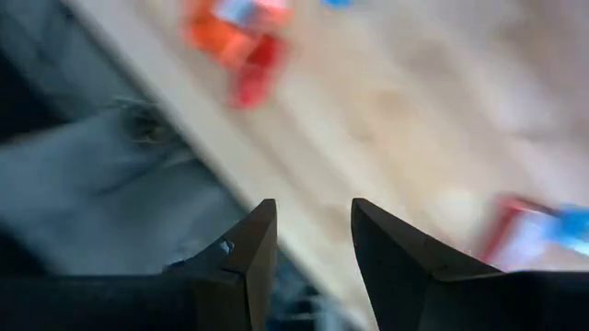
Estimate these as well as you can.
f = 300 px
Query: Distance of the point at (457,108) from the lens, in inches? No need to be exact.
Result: 9 inches
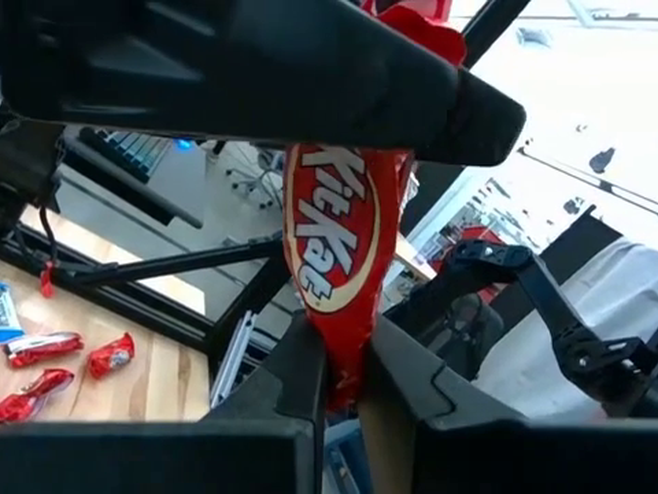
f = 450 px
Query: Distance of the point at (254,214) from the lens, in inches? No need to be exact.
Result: 182 inches
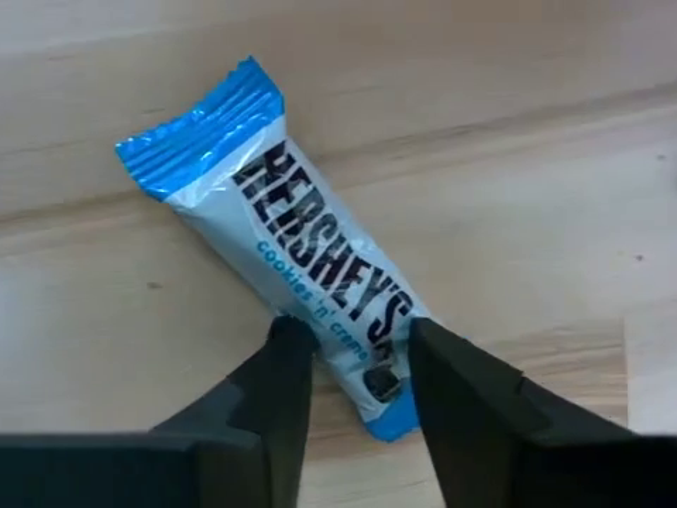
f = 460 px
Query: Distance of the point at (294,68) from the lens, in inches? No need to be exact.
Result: 4 inches
